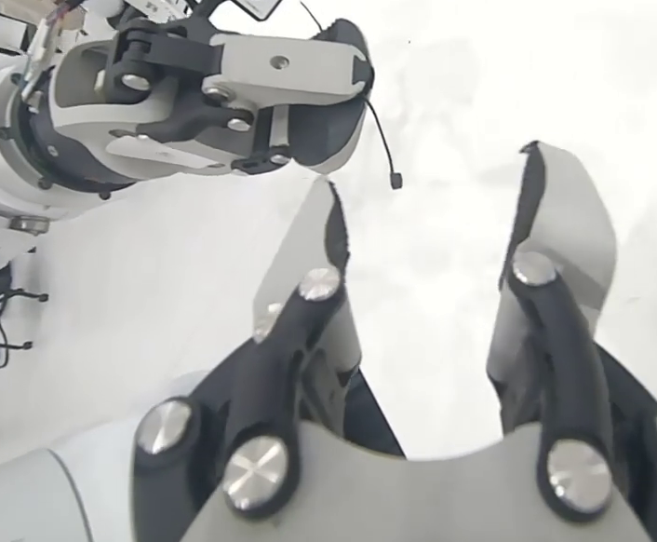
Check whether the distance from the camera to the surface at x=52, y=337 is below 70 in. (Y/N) N
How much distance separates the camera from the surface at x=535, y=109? approx. 204 mm
